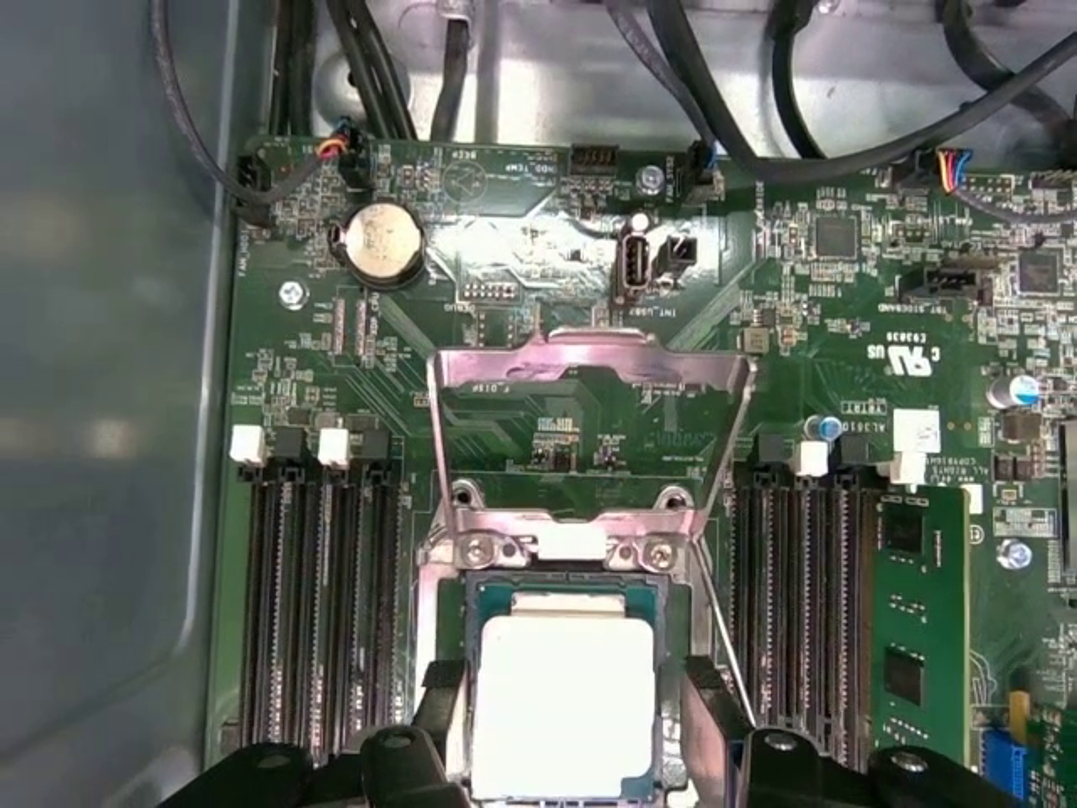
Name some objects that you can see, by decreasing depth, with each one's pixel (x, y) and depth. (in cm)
black cable: [456, 42], 19.9 cm
black cable: [300, 34], 19.8 cm
black cable: [283, 37], 19.7 cm
black cable: [369, 91], 19.1 cm
black cable: [791, 123], 19.0 cm
black cable: [369, 34], 19.0 cm
black cable: [975, 201], 18.6 cm
blue and silver capacitor: [817, 428], 17.7 cm
black cable: [970, 54], 17.5 cm
blue and silver capacitor: [1020, 389], 17.3 cm
metal CPU socket bracket: [652, 537], 17.1 cm
black RAM slot: [342, 517], 16.9 cm
black RAM slot: [377, 616], 16.9 cm
black RAM slot: [300, 571], 16.9 cm
black RAM slot: [259, 579], 16.9 cm
green motherboard: [887, 532], 16.3 cm
black cable: [177, 106], 14.1 cm
black cable: [680, 46], 13.4 cm

